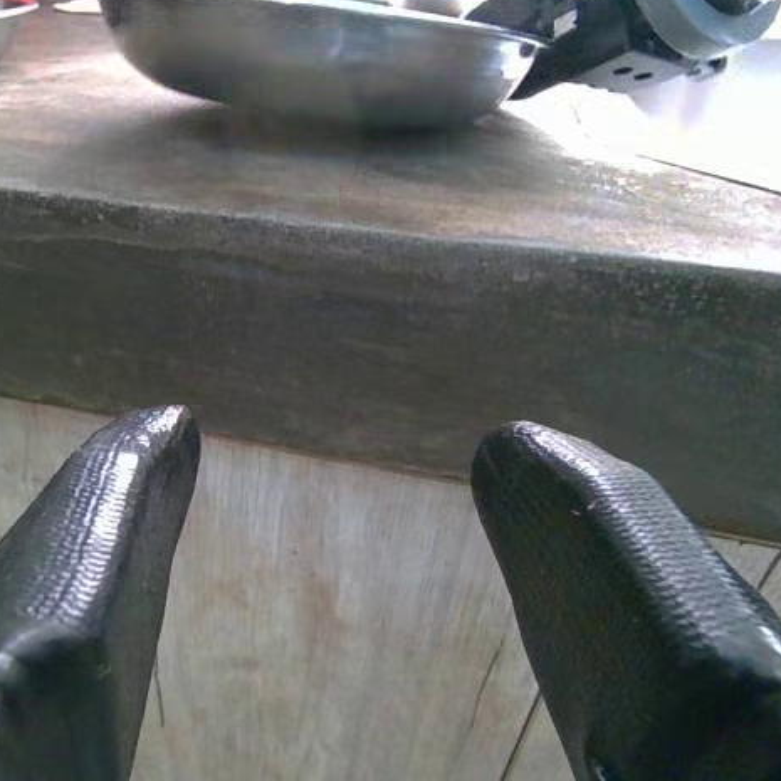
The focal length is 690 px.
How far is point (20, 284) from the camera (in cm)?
21.0
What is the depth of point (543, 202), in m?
0.194
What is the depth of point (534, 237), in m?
0.170
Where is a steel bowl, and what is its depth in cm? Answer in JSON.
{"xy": [313, 57], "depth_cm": 20.5}
